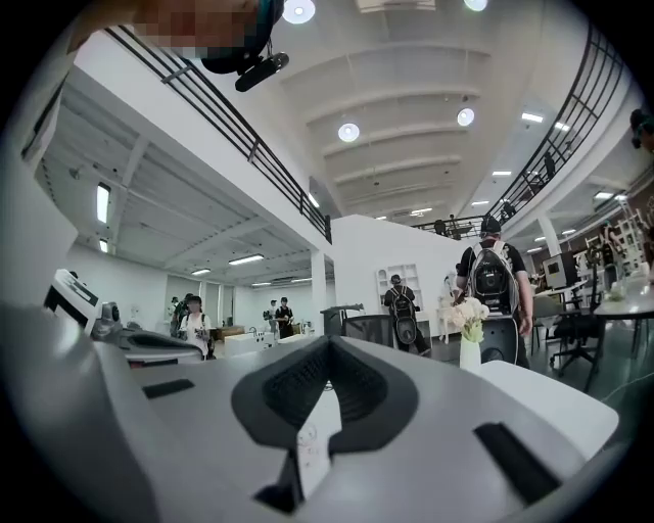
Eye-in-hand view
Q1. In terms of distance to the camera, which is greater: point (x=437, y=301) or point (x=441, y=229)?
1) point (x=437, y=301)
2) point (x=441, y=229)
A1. 2)

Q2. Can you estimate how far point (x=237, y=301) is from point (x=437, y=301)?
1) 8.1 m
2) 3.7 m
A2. 1)

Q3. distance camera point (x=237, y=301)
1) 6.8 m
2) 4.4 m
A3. 1)

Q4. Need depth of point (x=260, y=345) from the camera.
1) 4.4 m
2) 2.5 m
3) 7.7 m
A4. 1)

